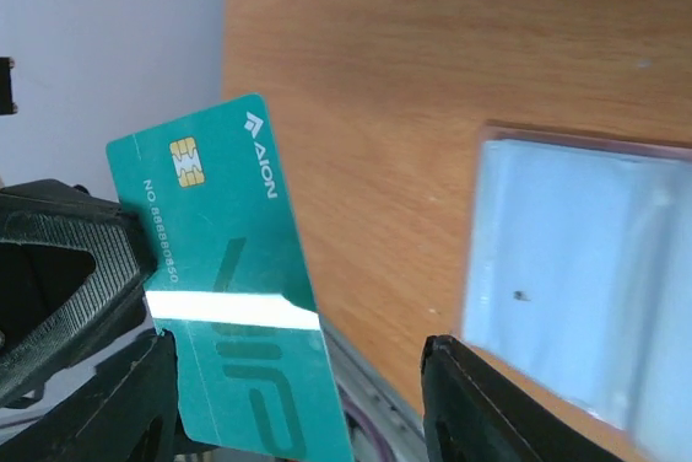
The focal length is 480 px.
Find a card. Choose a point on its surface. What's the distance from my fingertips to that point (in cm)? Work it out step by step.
Where the fingertips would meet: at (299, 360), depth: about 9.5 cm
Card: at (199, 175), depth: about 11.3 cm
Ahead = object depth - fingertip depth = 11.3 - 9.5 = 1.8 cm
Right of the fingertips: about -2.3 cm
Down from the fingertips: about -3.7 cm
Distance = sqrt(ahead^2 + right^2 + down^2) = sqrt(1.8^2 + (-2.3)^2 + (-3.7)^2) = 4.7 cm
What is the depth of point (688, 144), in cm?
14.9
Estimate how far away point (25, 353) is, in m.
0.136
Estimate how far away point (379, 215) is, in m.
0.299
